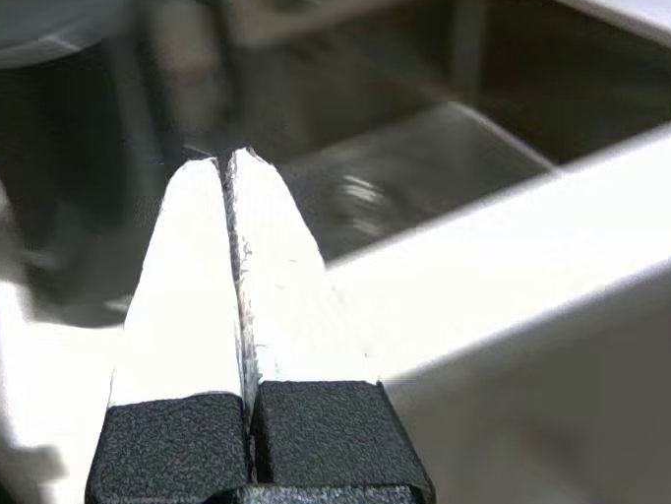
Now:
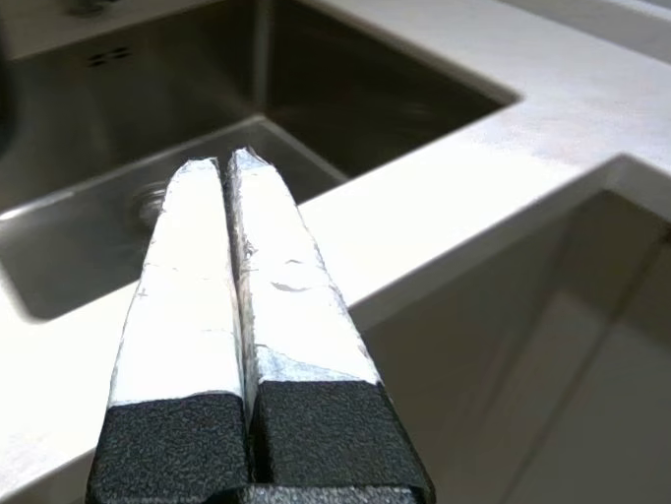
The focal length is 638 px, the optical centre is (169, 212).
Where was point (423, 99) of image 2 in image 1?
[653, 82]
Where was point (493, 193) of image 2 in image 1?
out of view
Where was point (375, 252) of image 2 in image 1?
[592, 243]
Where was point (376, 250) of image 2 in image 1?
[593, 241]
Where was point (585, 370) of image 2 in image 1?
out of view
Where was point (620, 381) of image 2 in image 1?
out of view
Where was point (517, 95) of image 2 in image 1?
out of view
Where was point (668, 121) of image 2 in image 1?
out of view
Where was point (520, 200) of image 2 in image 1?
out of view
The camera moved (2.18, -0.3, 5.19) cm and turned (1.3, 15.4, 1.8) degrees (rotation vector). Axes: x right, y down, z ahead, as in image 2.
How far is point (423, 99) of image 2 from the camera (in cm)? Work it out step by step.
Same point in image 1: (653, 82)
Lens distortion: small
With the camera's turn undone = (653, 82) rotated by (-1.3, -15.4, -1.8) degrees = (419, 104)
Parallax in y = 104 - 99 = 5 px, too small to triangulate
Estimated depth ≈ 69.1 cm
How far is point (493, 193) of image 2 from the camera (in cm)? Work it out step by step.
Same point in image 1: out of view, so can't triangulate
Estimated depth ≈ 48.4 cm
